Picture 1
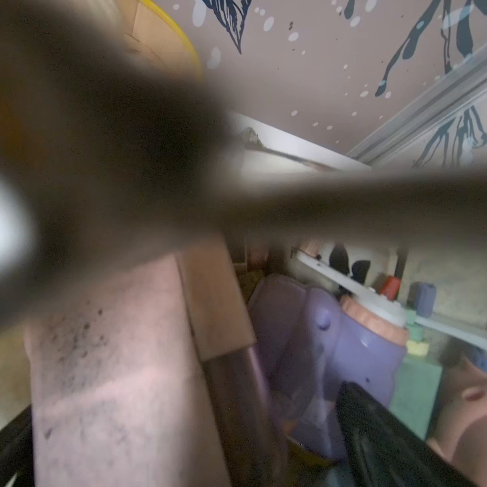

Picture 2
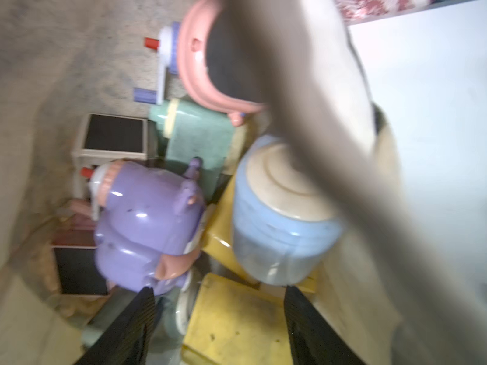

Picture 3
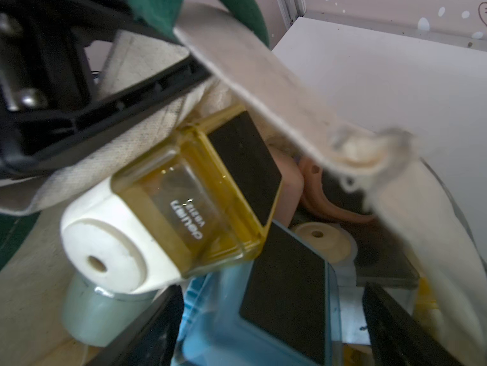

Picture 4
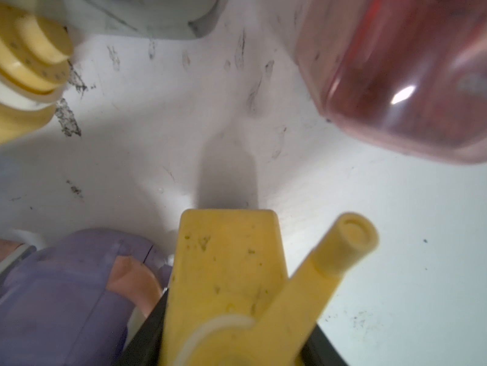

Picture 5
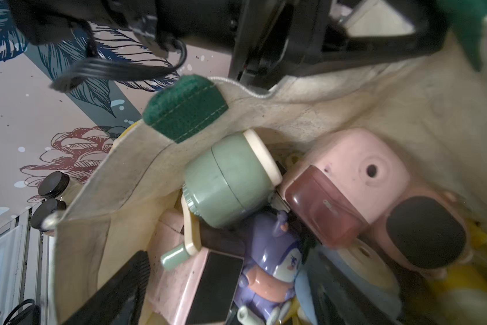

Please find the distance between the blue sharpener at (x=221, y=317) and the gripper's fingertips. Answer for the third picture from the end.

2.6 cm.

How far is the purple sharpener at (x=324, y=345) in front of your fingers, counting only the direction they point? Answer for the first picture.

Roughly 2.7 cm ahead of the tips.

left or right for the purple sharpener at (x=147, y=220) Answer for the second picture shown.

I'm going with left.

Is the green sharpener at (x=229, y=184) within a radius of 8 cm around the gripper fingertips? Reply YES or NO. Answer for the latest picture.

YES.

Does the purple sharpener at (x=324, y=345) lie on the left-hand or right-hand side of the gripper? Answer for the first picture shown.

Right for the purple sharpener at (x=324, y=345).

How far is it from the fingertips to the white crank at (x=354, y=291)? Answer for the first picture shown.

My estimate: 9.0 cm.

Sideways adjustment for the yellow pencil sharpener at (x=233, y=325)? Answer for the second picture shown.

It comes to 0.9 cm to the right.

